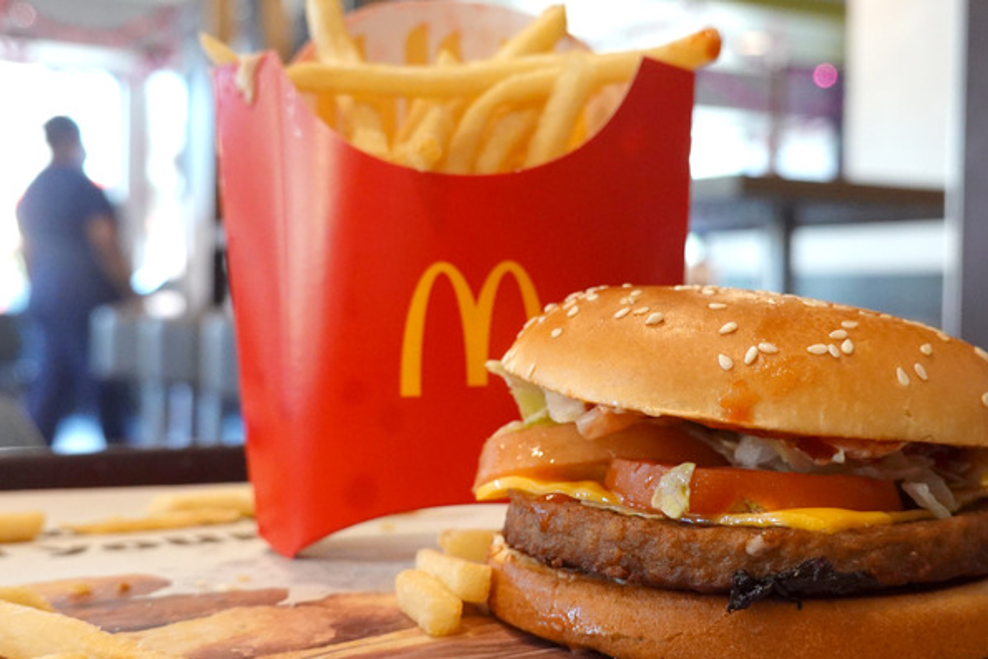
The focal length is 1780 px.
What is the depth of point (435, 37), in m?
0.463
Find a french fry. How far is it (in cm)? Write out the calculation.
Pixel: (492, 68)
Edge pixels: (296, 85), (718, 52)
Size in pixels = sqrt((718 - 296)^2 + (85 - 52)^2) = 423 px
Real size: about 9.7 cm
Distance = focal length * real size / size in pixels = 1780 * 9.7 / 423 = 40.8 cm
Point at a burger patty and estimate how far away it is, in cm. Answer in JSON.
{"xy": [758, 548], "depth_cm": 32.1}
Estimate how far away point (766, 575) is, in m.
0.322
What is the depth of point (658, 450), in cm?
34.7
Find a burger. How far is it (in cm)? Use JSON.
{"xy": [763, 485], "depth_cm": 33.3}
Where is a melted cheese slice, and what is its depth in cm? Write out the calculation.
Pixel: (733, 520)
Edge pixels: (477, 487), (929, 517)
Size in pixels = sqrt((929 - 477)^2 + (517 - 487)^2) = 453 px
Real size: about 8.3 cm
Distance = focal length * real size / size in pixels = 1780 * 8.3 / 453 = 32.6 cm
